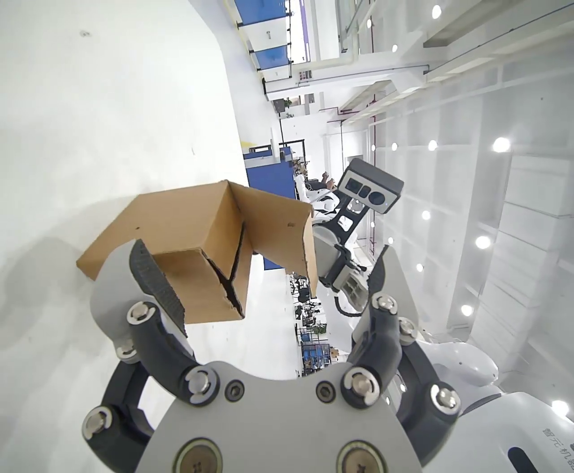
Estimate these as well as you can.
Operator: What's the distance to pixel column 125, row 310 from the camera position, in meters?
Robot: ~0.074 meters
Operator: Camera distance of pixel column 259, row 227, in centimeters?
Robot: ~18.8 centimeters
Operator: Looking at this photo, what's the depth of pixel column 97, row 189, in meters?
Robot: ~0.138 meters
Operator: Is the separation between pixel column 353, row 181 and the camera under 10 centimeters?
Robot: no
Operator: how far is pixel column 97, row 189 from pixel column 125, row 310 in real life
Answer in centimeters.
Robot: ~11.1 centimeters
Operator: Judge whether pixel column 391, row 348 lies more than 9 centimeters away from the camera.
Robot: no
